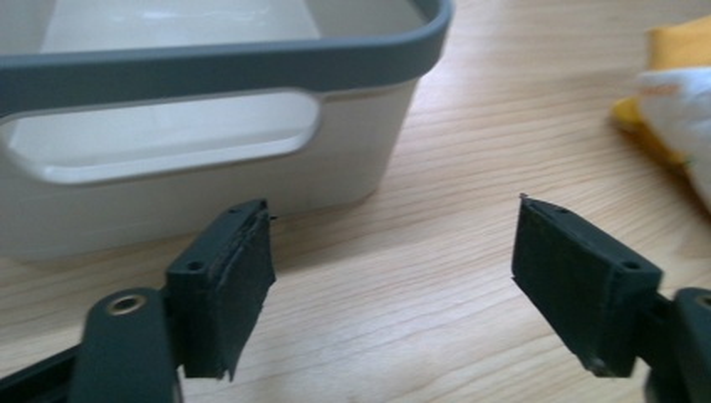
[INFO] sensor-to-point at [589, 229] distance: 0.08 m
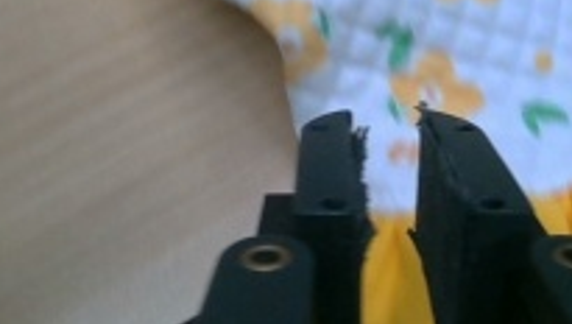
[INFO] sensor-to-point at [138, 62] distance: 0.21 m
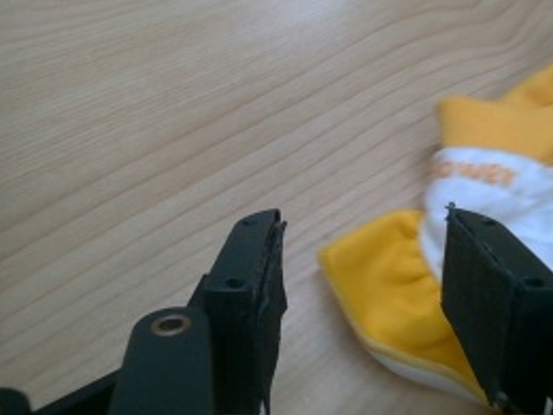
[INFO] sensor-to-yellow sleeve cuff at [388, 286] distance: 0.14 m
